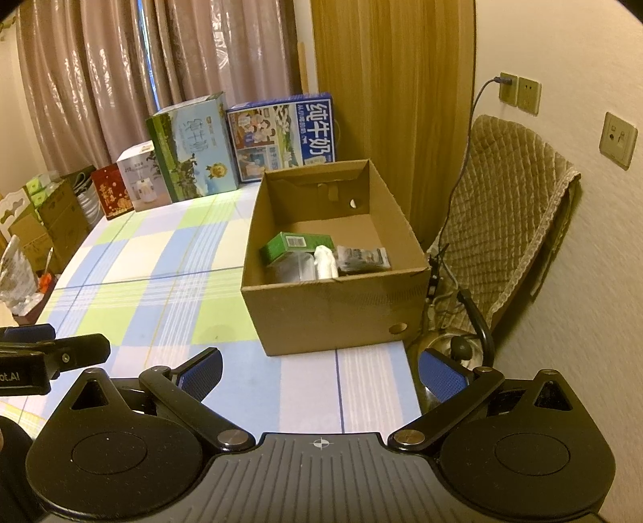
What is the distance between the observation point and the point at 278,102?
0.678 m

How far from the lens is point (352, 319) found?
0.366 meters

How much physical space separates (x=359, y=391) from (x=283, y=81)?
1.583 m

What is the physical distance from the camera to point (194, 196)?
80.0cm

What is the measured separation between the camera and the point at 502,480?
0.128 feet

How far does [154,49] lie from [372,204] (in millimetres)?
1534

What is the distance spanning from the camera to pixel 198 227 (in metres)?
0.688

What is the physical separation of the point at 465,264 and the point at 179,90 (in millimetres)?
1635

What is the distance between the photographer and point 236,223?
26.79 inches

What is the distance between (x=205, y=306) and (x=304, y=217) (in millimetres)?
284

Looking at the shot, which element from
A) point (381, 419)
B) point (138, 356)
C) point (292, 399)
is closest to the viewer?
point (381, 419)

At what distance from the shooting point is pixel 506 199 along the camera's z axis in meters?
0.655

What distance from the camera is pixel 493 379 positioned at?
77mm

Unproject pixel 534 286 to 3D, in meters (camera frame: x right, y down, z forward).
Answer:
(0.575, 0.021, 0.660)

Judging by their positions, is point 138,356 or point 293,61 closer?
point 138,356

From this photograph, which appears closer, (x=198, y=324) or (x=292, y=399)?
(x=292, y=399)

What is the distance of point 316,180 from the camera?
58.3 cm

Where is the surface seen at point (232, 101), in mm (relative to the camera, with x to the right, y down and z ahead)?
(-472, -957, 1386)

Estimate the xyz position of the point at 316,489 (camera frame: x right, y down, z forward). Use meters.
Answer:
(-0.001, 0.037, 0.043)

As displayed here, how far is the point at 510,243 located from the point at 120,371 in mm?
882

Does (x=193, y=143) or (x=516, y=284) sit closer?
(x=516, y=284)

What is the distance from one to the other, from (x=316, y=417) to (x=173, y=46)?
1.796 metres

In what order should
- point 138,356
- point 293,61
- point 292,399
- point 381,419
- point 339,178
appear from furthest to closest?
1. point 293,61
2. point 339,178
3. point 138,356
4. point 292,399
5. point 381,419
